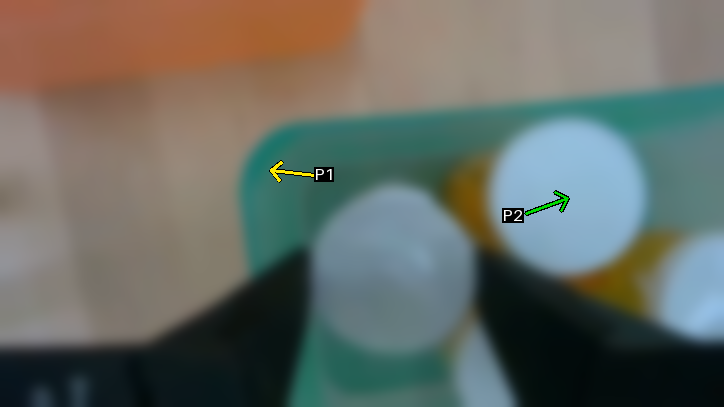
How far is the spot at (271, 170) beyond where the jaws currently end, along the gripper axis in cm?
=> 6.6
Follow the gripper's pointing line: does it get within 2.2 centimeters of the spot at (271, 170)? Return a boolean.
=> false
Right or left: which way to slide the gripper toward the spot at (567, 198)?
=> right
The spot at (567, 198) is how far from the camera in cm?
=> 10.5
